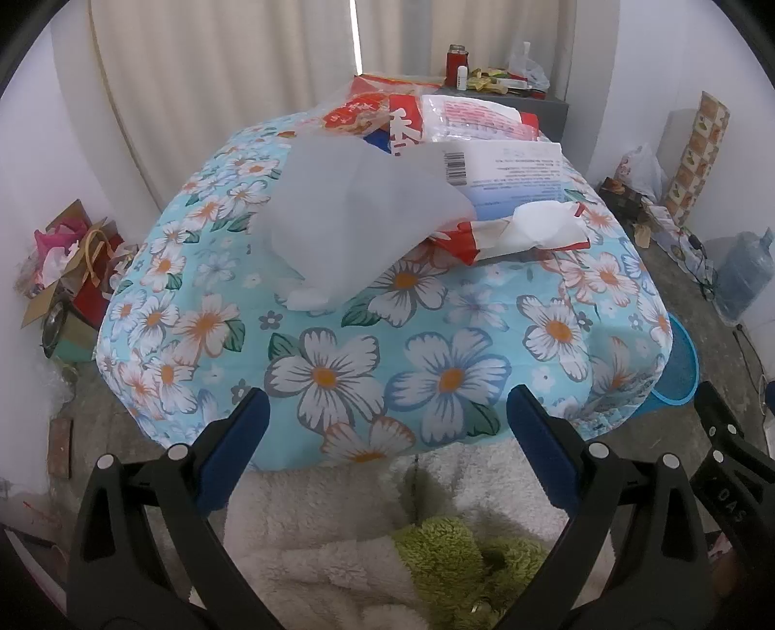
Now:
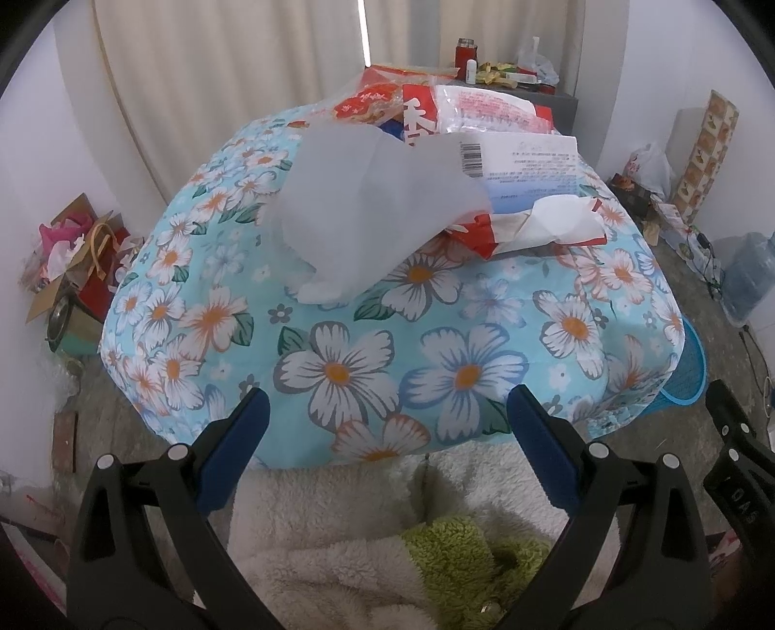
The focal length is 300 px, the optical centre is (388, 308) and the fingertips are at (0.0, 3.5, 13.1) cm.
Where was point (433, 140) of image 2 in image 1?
[417, 149]
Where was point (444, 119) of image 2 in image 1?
[430, 129]
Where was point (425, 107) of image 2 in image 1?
[411, 117]
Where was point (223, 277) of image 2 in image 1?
[215, 285]
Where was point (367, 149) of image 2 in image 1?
[353, 159]
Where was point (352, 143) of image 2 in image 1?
[338, 153]
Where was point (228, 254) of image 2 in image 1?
[220, 261]
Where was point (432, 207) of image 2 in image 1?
[416, 215]
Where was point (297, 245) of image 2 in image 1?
[286, 254]
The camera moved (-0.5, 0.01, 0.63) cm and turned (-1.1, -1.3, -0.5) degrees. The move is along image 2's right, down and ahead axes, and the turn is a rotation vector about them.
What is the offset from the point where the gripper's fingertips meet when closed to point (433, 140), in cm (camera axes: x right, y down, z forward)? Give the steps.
In image 1: (417, 149)
Lens distortion: too large to triangulate
Depth by eye ≈ 18.9 cm
Right of the camera ≈ 3.2 cm
Down from the camera ≈ -12.1 cm
From the fingertips = (right, down, depth) − fingertips = (3.2, -12.1, 18.9) − (0.0, 3.5, 13.1) = (3.2, -15.6, 5.8) cm
Is that point where the fingertips would close? no
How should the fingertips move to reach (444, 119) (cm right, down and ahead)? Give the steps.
In image 1: (430, 129)
Lens distortion: too large to triangulate
Depth by eye ≈ 21.4 cm
Right of the camera ≈ 4.8 cm
Down from the camera ≈ -16.0 cm
From the fingertips = (right, down, depth) − fingertips = (4.8, -16.0, 21.4) − (0.0, 3.5, 13.1) = (4.8, -19.5, 8.3) cm
Is that point where the fingertips would close? no
